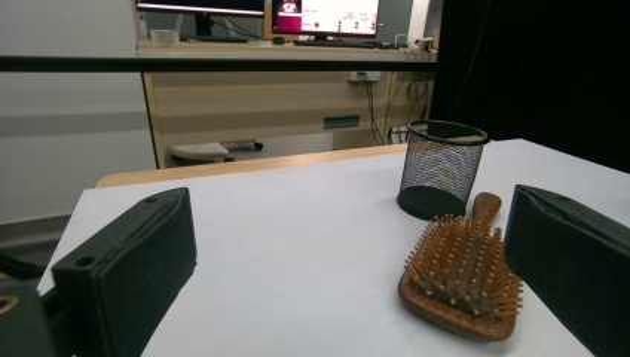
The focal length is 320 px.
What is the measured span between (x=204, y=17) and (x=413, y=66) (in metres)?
1.09

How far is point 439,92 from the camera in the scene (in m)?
1.51

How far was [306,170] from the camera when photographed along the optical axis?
488mm

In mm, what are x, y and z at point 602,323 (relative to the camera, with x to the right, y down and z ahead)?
(58, 29, 64)

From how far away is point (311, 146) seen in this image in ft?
7.63

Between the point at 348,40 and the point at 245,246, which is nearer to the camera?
the point at 245,246

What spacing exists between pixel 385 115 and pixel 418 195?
4.883 feet

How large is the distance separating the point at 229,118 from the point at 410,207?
1238 millimetres

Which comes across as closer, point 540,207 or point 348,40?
point 540,207

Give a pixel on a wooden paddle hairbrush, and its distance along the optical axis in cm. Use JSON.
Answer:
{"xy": [465, 275], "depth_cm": 24.1}

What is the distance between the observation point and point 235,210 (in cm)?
36.9

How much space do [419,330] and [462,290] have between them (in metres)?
0.04

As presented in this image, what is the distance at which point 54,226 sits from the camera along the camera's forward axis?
1.32 metres

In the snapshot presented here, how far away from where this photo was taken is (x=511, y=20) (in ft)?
4.59

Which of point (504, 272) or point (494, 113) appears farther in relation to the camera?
point (494, 113)

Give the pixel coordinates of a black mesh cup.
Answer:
[442,168]

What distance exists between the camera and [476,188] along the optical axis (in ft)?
1.51

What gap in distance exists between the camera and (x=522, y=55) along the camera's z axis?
1.45m

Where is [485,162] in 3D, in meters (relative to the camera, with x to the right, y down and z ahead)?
(0.301, -0.026, 0.564)
